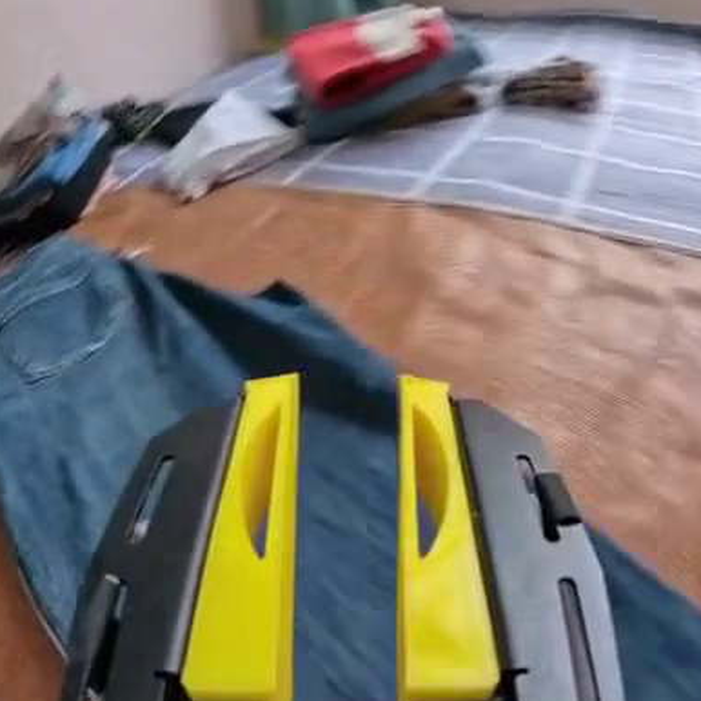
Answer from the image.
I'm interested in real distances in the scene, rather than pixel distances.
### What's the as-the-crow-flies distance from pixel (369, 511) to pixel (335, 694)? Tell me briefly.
As the crow flies, pixel (369, 511) to pixel (335, 694) is 162 mm.

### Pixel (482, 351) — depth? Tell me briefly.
Pixel (482, 351) lies at roughly 588 mm from the camera.

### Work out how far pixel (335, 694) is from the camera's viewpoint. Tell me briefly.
By my estimate, pixel (335, 694) is 325 mm from the camera.

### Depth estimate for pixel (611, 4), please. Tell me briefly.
Looking through the camera, pixel (611, 4) is about 2002 mm away.

